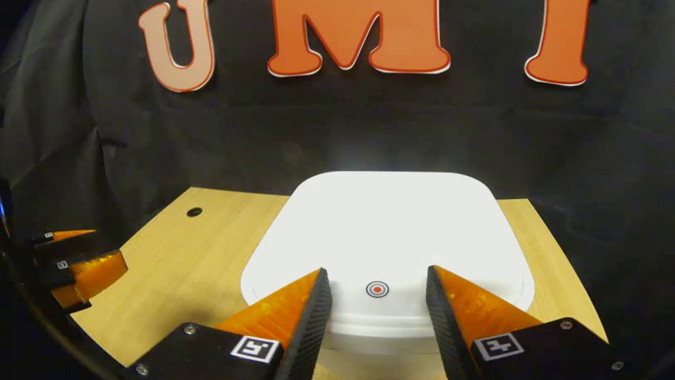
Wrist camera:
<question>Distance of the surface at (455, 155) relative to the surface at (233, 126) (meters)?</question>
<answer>That's roughly 0.548 metres.</answer>
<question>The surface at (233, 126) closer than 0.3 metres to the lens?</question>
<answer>no</answer>
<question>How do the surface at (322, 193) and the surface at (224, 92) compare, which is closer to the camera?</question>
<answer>The closer one is the surface at (322, 193).</answer>
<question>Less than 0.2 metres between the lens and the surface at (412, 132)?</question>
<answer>no</answer>
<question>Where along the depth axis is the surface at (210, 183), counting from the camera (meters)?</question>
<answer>Depth: 0.837 metres.</answer>
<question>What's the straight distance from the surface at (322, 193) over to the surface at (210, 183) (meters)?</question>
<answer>It's about 0.700 metres.</answer>
